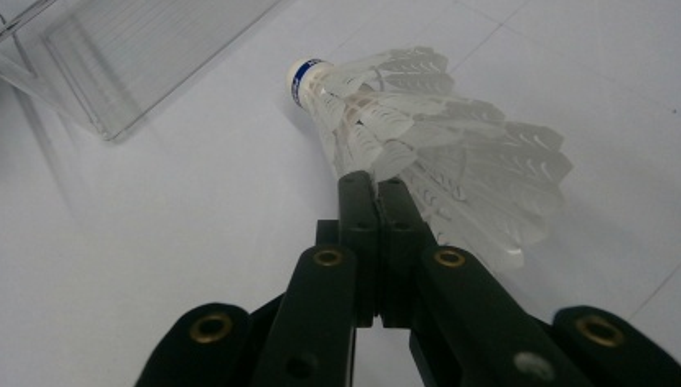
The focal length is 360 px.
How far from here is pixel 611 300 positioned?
0.127 meters

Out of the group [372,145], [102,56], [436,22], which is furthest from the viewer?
[102,56]

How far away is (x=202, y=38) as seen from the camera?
0.757 ft

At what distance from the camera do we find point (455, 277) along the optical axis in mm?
68

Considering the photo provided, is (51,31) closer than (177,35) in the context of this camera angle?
No

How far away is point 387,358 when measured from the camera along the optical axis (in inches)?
5.41

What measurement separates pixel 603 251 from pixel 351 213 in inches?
4.29

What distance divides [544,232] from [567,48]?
0.330 ft

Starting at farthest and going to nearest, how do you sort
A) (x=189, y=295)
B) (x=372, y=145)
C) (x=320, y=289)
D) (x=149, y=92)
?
(x=149, y=92) > (x=189, y=295) > (x=372, y=145) > (x=320, y=289)

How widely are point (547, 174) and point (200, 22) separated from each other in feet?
0.753

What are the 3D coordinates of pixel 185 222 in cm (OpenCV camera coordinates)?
(-7.9, 1.5, 18.2)

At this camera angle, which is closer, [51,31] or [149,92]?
[149,92]

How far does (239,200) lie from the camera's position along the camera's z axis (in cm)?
17.9

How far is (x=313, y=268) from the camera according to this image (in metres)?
0.071

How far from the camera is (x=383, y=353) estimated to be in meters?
0.138

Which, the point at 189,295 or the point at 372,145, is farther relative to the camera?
the point at 189,295

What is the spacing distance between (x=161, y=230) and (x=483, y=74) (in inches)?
7.14

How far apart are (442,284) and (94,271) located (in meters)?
0.190

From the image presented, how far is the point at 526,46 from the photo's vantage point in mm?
175

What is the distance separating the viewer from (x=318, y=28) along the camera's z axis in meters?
0.212

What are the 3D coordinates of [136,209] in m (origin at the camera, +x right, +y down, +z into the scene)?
(-0.111, 0.009, 0.192)

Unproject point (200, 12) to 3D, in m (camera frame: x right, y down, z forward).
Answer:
(-0.095, -0.123, 0.241)

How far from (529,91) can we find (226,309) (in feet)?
0.541
